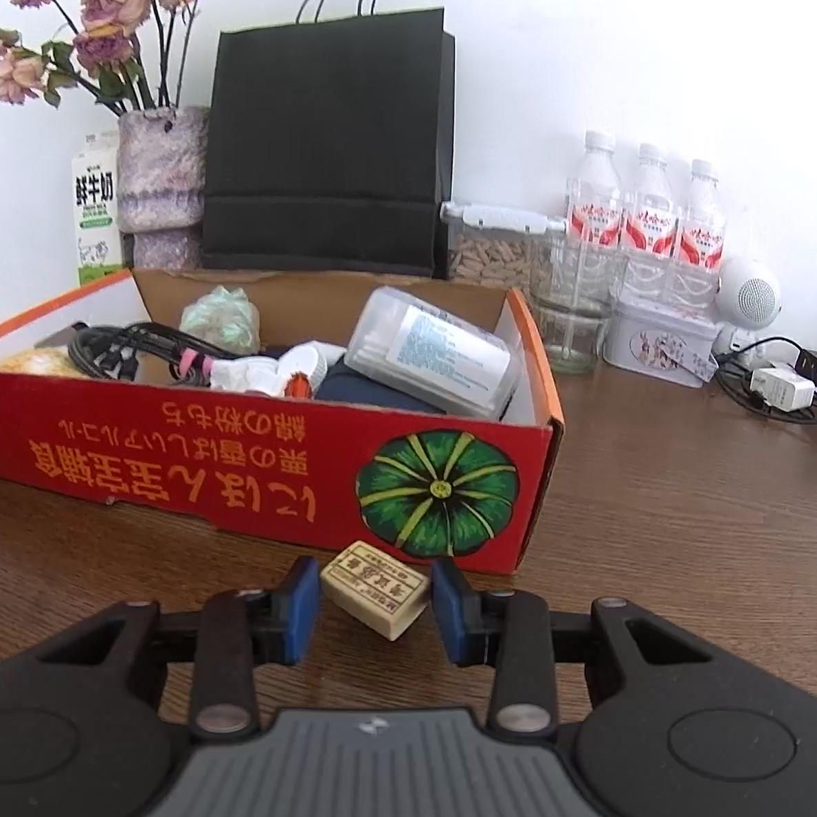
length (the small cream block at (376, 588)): 3.1 cm.
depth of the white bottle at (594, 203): 44.6 cm.
